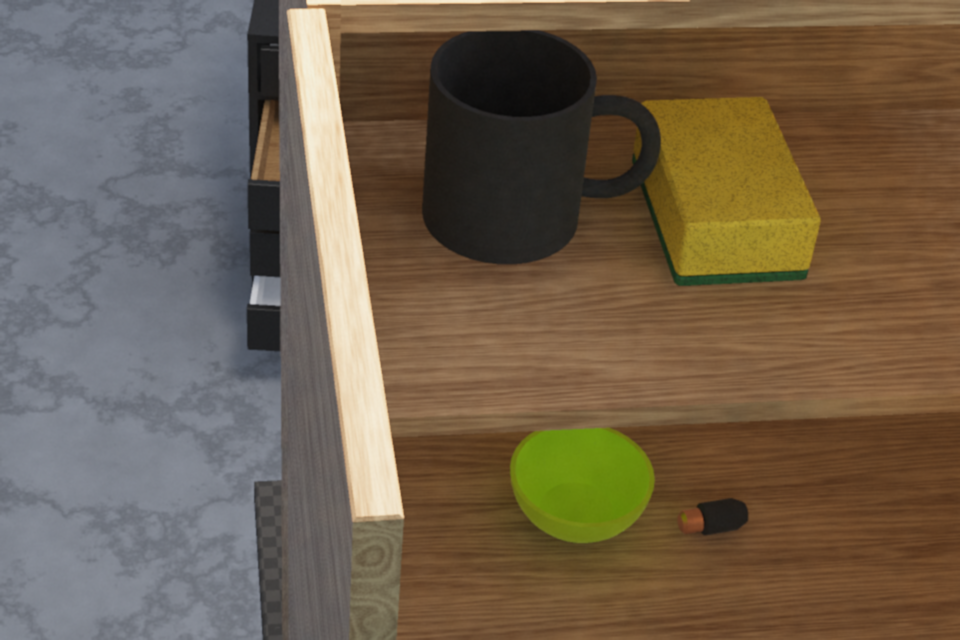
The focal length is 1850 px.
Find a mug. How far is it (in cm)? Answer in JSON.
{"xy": [517, 162], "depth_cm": 89.3}
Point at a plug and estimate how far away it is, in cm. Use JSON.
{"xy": [714, 517], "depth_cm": 109.3}
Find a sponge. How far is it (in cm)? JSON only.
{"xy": [727, 194], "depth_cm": 92.5}
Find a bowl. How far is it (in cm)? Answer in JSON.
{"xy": [581, 482], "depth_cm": 112.5}
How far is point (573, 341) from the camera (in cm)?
89.6
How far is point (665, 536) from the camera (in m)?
1.103
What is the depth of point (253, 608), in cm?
248.5
